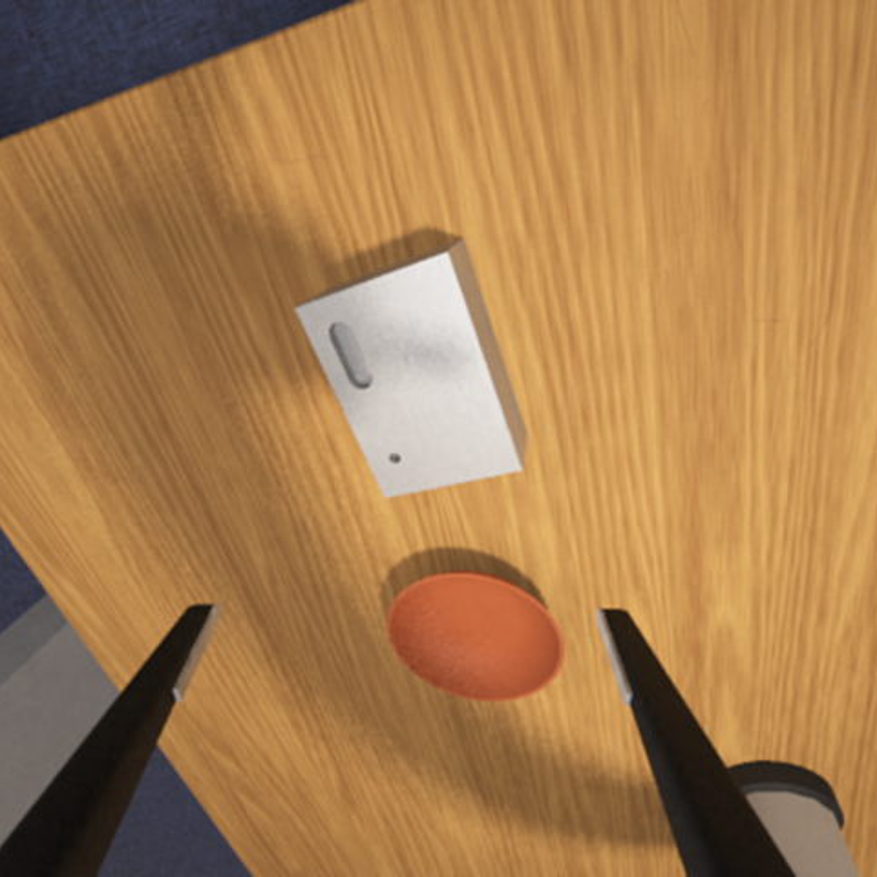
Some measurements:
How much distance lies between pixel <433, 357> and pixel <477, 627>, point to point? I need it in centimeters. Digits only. 23.3
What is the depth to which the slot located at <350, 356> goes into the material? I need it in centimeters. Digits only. 0.8
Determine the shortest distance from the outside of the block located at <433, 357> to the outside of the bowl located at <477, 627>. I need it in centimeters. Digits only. 7.4
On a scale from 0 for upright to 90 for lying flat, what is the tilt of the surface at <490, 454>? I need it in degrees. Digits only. 90
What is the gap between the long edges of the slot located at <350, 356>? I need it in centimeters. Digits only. 1.3
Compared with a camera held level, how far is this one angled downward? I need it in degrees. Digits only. 59
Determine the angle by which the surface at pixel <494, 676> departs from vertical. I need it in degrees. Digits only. 46
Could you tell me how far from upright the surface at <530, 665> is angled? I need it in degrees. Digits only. 45
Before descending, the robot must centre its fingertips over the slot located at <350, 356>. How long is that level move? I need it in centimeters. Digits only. 7.1
